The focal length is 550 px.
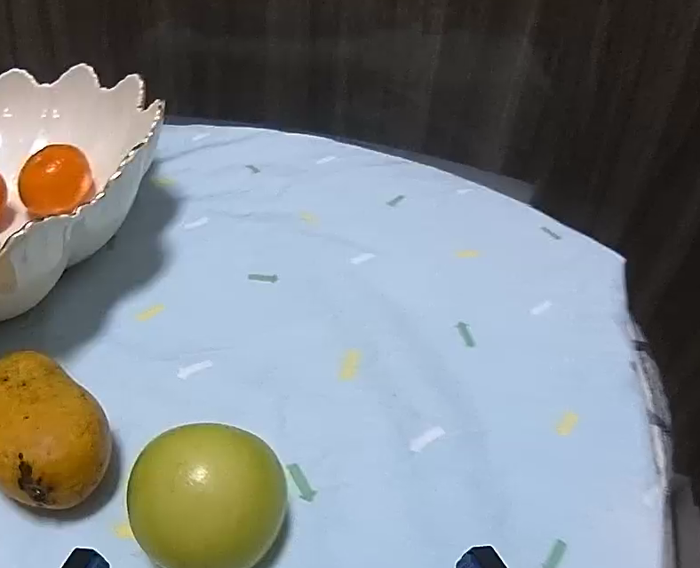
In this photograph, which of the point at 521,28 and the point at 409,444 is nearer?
the point at 409,444

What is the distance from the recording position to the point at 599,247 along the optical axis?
31.3 centimetres

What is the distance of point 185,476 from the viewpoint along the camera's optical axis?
133mm

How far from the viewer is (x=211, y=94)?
1.747ft

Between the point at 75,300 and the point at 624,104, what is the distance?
1.527 ft

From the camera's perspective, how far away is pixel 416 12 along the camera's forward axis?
44.5 centimetres

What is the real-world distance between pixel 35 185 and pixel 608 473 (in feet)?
1.036

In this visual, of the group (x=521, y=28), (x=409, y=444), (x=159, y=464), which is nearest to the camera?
(x=159, y=464)

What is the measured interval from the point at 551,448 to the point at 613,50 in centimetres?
38.4

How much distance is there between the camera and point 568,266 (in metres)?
0.298

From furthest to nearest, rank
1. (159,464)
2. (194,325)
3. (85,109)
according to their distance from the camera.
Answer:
(85,109) → (194,325) → (159,464)

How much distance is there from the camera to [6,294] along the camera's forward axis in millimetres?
185

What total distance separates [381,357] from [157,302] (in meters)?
0.107

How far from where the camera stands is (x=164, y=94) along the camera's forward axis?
0.540 meters

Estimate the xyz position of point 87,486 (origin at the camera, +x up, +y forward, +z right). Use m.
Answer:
(-0.062, 0.150, -0.083)

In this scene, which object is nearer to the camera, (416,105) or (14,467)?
(14,467)

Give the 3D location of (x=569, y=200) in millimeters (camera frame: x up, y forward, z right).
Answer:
(91, 512, 217)

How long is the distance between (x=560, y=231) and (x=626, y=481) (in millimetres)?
178

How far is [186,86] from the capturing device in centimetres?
53.0

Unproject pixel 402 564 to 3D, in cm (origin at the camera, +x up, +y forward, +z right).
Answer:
(-8.7, 15.6, 1.9)

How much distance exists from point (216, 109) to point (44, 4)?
0.790 ft

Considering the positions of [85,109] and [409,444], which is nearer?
[409,444]

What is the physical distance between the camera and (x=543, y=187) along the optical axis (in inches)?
20.24
